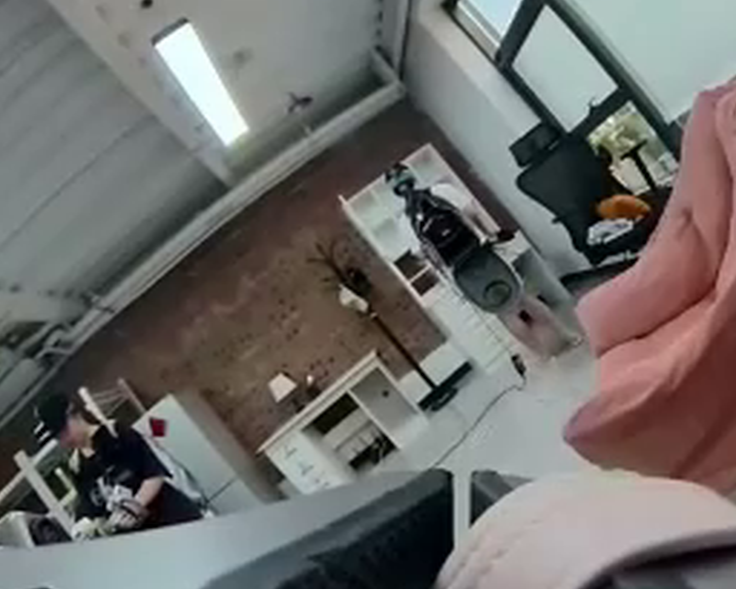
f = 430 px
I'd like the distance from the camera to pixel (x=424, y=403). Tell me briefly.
Depth: 13.0 feet.

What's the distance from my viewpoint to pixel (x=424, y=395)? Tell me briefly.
13.1 feet, roughly.

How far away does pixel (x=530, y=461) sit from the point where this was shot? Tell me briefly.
6.4 feet.

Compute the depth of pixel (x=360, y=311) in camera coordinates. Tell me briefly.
Pixel (x=360, y=311) sits about 12.9 feet away.

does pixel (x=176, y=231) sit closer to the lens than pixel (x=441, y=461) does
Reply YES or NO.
NO

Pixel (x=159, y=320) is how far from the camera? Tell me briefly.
13.7 feet or so.

